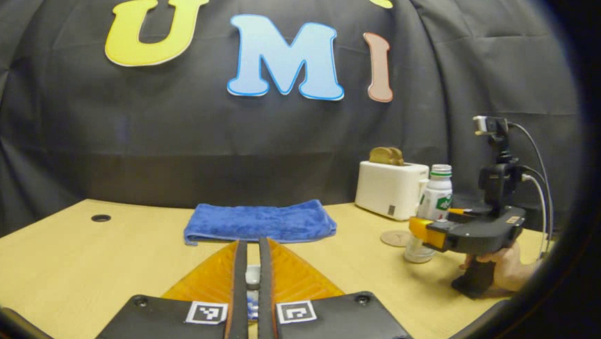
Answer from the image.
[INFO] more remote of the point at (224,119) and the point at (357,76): point at (357,76)
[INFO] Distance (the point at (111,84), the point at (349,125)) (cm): 79.6
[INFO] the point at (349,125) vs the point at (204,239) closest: point at (204,239)
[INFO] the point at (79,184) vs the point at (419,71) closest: point at (79,184)
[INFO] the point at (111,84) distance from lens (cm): 44.6
